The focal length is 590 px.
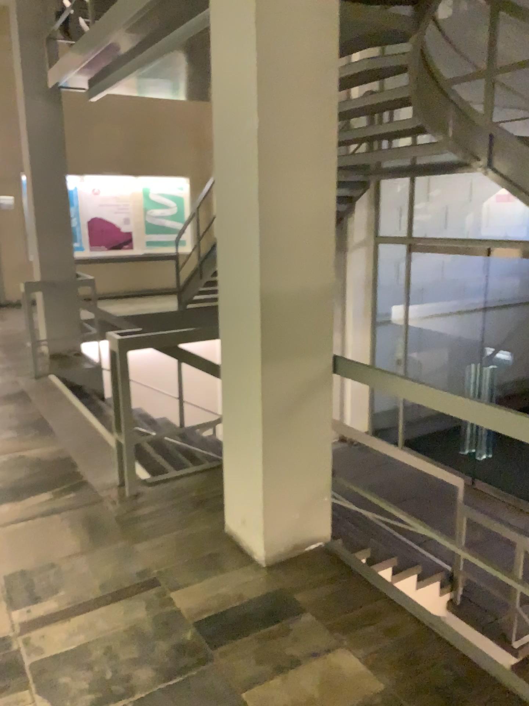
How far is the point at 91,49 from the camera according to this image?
14.4 feet

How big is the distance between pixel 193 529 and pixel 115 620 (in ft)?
2.27

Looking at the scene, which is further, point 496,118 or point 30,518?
point 496,118

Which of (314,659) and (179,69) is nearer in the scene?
(314,659)

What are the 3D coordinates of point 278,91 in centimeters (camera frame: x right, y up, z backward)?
(6, 95, -221)

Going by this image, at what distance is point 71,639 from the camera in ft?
7.04

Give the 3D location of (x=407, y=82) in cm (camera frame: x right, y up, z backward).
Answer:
(101, 183, -411)

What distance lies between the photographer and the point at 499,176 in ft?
14.1

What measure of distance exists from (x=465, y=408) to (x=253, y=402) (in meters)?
0.86

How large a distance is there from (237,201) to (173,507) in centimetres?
164

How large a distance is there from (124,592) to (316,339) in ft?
4.32

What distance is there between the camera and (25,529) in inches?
114

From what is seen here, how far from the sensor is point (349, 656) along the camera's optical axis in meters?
2.05

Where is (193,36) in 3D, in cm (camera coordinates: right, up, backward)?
(-43, 187, -356)

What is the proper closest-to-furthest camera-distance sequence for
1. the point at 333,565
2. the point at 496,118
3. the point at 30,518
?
the point at 333,565, the point at 30,518, the point at 496,118

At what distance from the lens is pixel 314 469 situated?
2.65 m

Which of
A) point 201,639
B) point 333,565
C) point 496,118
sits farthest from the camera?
point 496,118

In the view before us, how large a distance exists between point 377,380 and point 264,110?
114 centimetres

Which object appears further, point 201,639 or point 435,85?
point 435,85

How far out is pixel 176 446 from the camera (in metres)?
3.90

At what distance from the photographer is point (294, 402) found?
252 cm

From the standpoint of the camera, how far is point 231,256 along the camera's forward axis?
2518mm

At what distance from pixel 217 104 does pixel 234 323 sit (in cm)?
90
